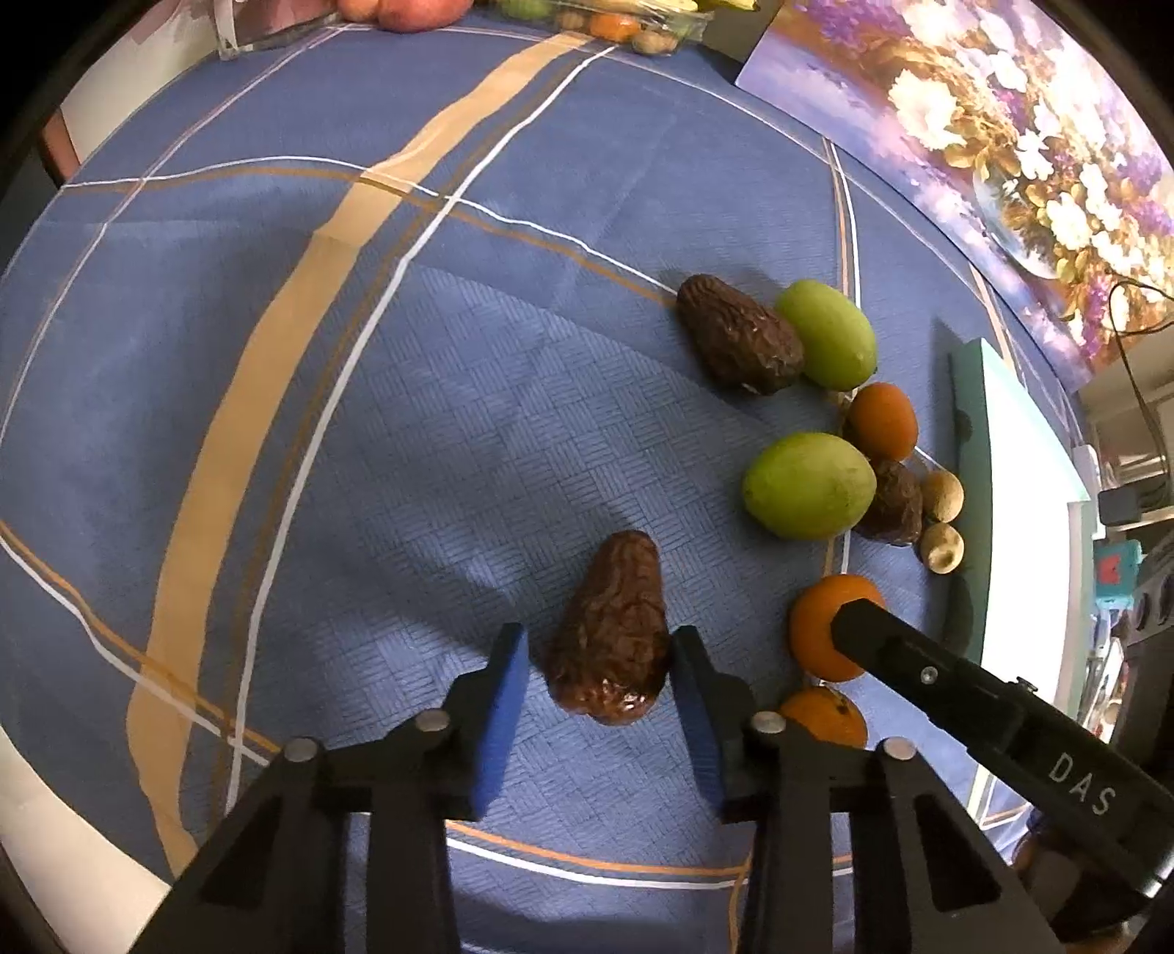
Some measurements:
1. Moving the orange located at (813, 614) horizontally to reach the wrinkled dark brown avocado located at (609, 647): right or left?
left
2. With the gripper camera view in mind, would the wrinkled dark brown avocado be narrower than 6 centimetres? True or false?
True
